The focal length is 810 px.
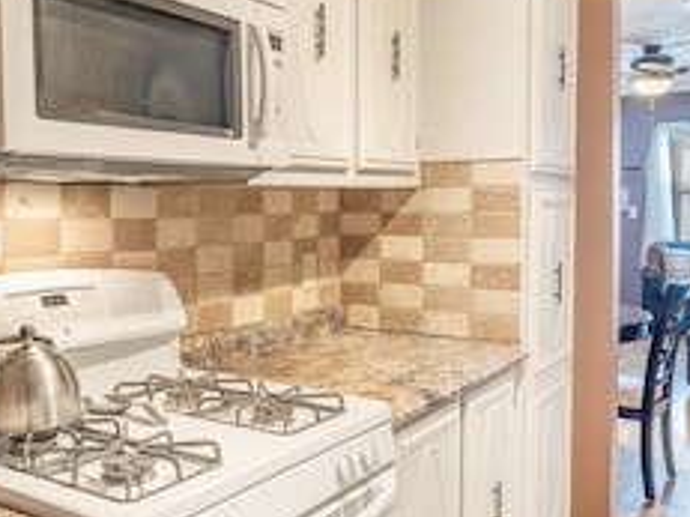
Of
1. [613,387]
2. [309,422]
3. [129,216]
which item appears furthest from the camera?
[613,387]

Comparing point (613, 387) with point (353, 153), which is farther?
point (613, 387)

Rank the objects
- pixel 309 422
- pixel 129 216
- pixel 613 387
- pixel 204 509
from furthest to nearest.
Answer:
pixel 613 387, pixel 129 216, pixel 309 422, pixel 204 509

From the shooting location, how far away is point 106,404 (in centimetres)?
157

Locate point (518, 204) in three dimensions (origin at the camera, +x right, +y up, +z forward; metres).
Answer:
(0.50, 0.16, 2.52)

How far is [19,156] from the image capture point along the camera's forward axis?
1.18 meters

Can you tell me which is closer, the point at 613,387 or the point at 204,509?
the point at 204,509

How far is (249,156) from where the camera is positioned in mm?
1607

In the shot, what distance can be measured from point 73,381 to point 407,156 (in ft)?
4.77

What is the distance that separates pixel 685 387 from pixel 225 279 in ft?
15.9

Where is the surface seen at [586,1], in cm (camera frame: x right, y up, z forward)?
(80, 88, 290)

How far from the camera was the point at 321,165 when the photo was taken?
2.09 m

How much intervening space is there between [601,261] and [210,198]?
4.77 feet

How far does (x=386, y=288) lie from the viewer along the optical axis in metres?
2.77

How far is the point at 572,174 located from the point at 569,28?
0.48 meters

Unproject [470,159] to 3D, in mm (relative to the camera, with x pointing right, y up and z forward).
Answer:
(367, 306, 2585)

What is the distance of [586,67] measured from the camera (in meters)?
2.91

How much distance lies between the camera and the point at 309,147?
2028 millimetres

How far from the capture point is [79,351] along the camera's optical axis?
1.64 meters

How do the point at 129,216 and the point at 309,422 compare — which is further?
the point at 129,216

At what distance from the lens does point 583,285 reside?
2.96 meters

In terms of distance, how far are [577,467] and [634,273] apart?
19.0 feet

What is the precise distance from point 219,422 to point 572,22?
197cm
